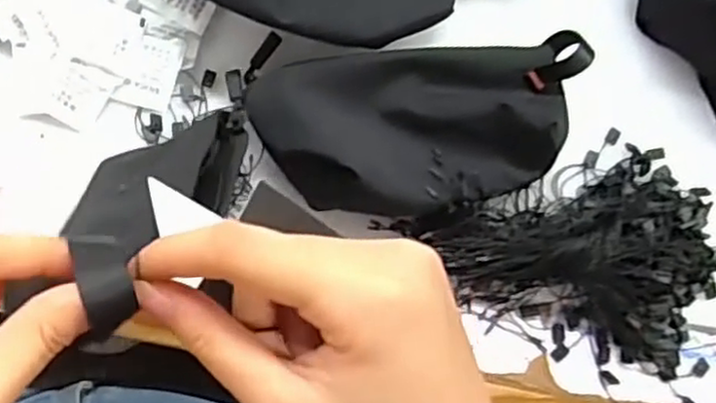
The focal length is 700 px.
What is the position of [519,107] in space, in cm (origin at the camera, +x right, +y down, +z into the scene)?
(8.5, -5.4, 43.4)

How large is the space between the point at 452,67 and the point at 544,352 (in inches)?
7.07

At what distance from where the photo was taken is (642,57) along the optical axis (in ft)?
1.649

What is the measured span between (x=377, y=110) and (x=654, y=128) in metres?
0.194

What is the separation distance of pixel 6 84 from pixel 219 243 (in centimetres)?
25.0

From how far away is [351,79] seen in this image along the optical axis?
1.354 ft

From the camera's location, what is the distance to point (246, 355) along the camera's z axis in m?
0.208

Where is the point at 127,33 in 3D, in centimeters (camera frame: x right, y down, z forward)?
(-13.6, -9.9, 39.2)

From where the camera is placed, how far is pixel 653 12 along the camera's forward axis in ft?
1.628

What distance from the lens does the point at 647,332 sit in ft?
1.557

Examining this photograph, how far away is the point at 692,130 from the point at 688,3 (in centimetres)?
8.4

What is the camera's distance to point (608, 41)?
1.627 feet

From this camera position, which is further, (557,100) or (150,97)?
(557,100)

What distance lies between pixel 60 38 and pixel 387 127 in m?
0.197

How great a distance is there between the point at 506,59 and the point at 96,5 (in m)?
0.246

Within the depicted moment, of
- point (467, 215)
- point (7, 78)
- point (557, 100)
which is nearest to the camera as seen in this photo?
point (7, 78)

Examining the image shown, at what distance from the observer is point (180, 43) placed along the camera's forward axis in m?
0.407

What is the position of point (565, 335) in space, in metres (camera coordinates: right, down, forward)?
(0.117, 0.080, 0.467)

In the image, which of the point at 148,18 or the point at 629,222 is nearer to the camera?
the point at 148,18

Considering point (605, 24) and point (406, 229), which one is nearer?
point (406, 229)

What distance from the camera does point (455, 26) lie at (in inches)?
18.44

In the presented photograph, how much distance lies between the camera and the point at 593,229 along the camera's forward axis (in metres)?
0.446

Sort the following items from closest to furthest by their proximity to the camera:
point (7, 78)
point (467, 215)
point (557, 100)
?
point (7, 78) → point (467, 215) → point (557, 100)
